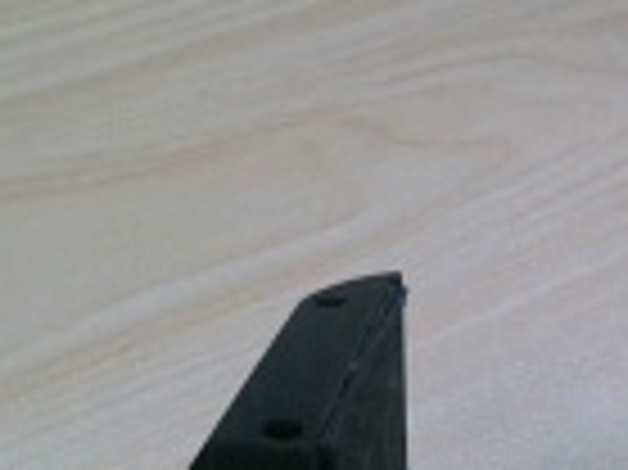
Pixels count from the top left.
At what distance from the camera does the spot at pixel column 530, row 33 appear? No need to be exact. -> Somewhere near 211mm.
how far away is the spot at pixel column 273, row 377 from the camera in this shot
No need to be exact. -> The camera is 89mm from the spot at pixel column 273, row 377.
Where along the depth axis is the spot at pixel column 192, row 440, counting from the camera? No need to be exact. -> Close to 165mm.
Depth of the spot at pixel column 115, row 458 from the viewer? No need to be exact. -> That's 166mm.
Find the depth of the spot at pixel column 182, row 2. No need to be exact. -> Depth: 236mm.
